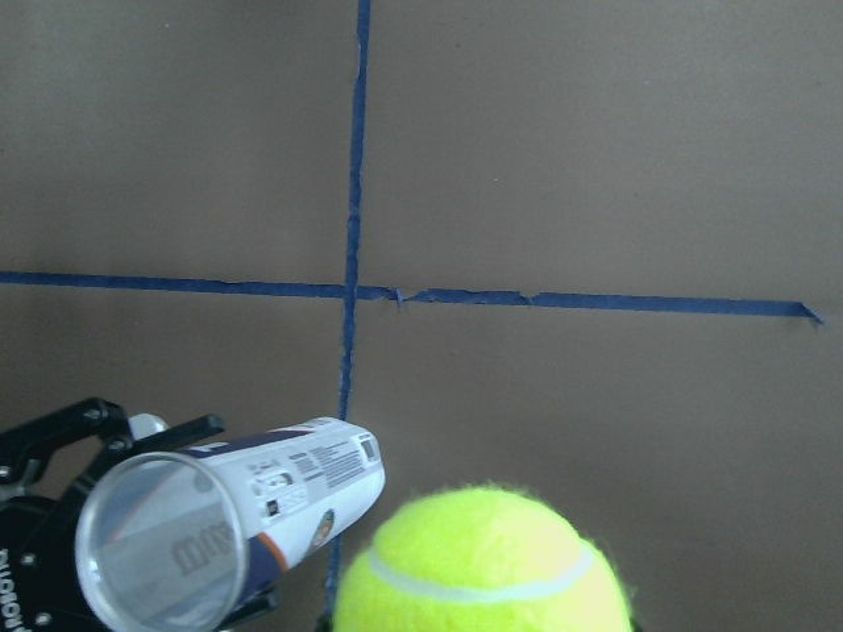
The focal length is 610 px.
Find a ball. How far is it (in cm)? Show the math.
Location: (472, 558)
Endpoints: (356, 558), (605, 558)
Size in pixels = 605 - 356 = 249 px
Real size: about 6.2 cm
Depth = focal length * real size / size in pixels = 610 * 6.2 / 249 = 15.2 cm
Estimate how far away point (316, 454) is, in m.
0.34
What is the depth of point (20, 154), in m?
0.52
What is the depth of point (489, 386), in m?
0.43
